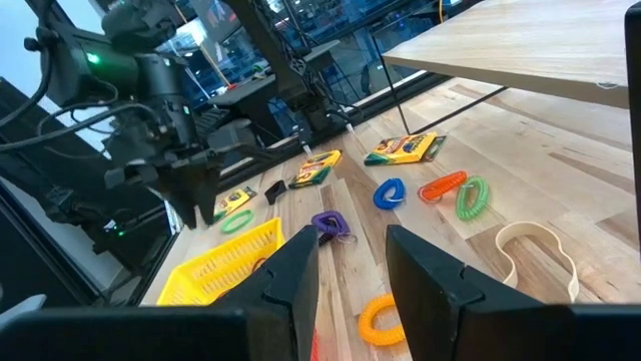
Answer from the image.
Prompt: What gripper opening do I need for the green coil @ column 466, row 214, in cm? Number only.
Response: 3.1

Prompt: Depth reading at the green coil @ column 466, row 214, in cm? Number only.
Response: 32.8

